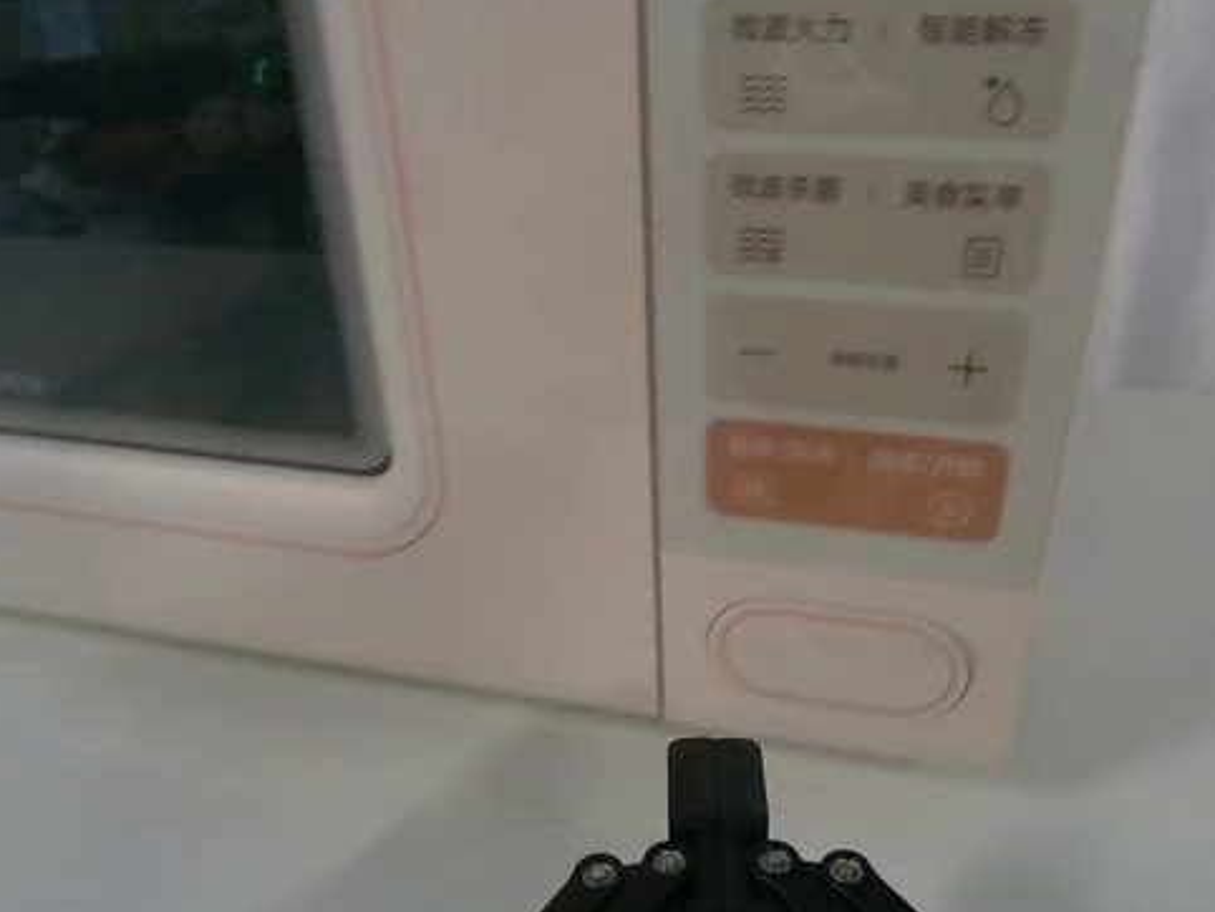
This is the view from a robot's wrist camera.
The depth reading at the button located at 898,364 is 0.18 m.
